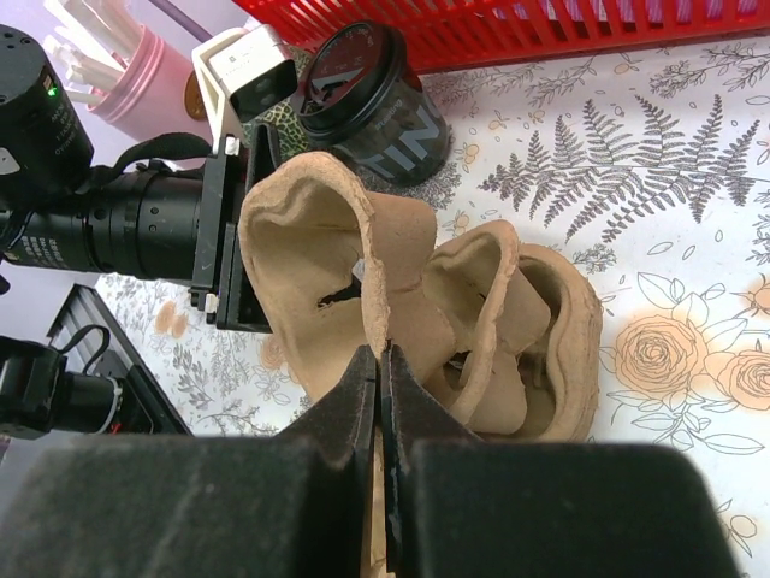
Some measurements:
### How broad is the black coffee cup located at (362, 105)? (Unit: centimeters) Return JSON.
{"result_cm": 8.2}

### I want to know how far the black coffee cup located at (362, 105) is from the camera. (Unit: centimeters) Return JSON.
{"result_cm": 29.0}

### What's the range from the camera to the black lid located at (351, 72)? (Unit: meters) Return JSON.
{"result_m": 0.299}

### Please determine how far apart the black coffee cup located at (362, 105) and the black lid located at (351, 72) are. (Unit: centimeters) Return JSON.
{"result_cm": 2.7}

